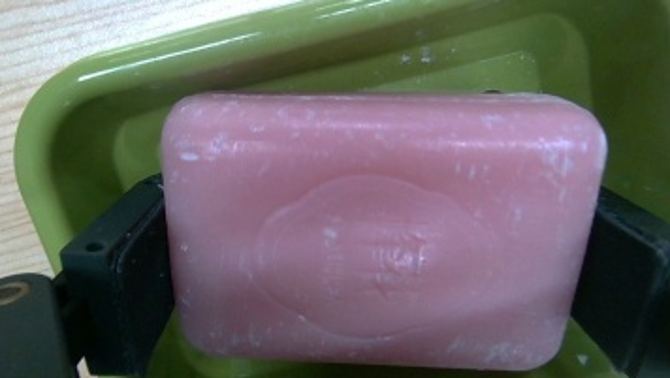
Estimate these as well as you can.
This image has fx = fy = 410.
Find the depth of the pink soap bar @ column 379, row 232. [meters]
0.067 meters.
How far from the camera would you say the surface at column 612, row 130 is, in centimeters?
9.0 centimeters.
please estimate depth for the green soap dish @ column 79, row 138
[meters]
0.079 meters.
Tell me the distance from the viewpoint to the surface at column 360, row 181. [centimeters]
6.4 centimeters.
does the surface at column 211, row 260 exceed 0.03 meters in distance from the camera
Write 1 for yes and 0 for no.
1
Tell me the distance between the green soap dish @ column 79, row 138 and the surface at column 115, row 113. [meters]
0.008 meters.
